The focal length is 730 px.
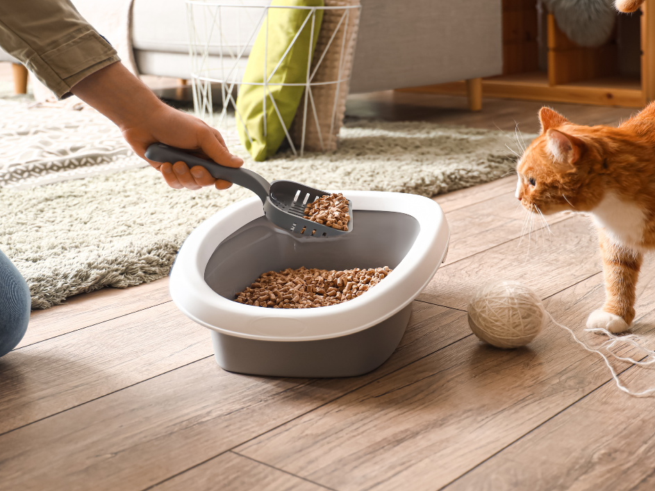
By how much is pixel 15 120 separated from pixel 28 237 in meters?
1.57

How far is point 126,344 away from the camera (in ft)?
3.73

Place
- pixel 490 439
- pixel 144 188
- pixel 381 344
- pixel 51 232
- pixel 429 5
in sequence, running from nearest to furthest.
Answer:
pixel 490 439, pixel 381 344, pixel 51 232, pixel 144 188, pixel 429 5

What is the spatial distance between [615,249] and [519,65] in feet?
9.71

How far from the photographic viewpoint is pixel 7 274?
3.63 feet

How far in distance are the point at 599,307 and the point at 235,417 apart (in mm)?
618

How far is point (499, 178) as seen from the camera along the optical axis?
203 centimetres

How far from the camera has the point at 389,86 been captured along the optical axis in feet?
9.05

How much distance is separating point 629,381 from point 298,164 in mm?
1426

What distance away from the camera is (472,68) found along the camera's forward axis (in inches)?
119

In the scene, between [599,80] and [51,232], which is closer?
[51,232]

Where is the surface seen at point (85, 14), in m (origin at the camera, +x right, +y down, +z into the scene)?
(-1.05, -1.01, 3.28)

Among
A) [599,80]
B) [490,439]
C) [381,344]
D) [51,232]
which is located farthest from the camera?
[599,80]

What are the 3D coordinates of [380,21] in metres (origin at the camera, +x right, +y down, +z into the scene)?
(0.19, -0.81, 2.65)

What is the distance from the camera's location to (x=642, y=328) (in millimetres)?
1077

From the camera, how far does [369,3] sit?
2611 millimetres

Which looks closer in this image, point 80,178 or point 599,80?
point 80,178

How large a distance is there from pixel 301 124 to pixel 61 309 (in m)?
1.25

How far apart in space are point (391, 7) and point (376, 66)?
0.22 m

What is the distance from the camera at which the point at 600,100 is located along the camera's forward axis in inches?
123

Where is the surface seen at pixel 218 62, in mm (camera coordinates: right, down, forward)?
(-386, -650, 2642)

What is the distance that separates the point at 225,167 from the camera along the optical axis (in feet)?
3.43

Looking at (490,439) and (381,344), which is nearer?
(490,439)
